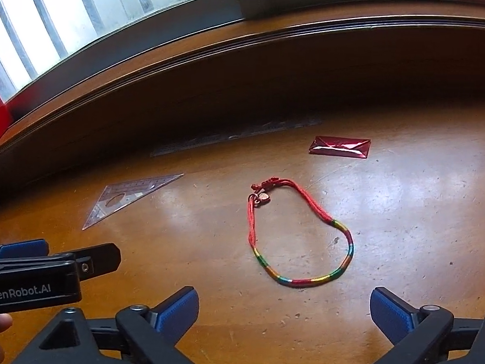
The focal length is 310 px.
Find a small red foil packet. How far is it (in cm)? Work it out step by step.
Location: (340, 147)
Endpoints: (310, 145), (369, 149)
Size in the image = √((369 - 310)² + (149 - 145)²) = 59 px
Actual size ≈ 5.5 cm
Distance from the camera = focal length · actual size / size in the image = 310 · 5.5 / 59 = 28.9 cm
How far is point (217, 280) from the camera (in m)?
0.211
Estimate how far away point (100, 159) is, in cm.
39.3
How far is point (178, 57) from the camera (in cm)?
30.1
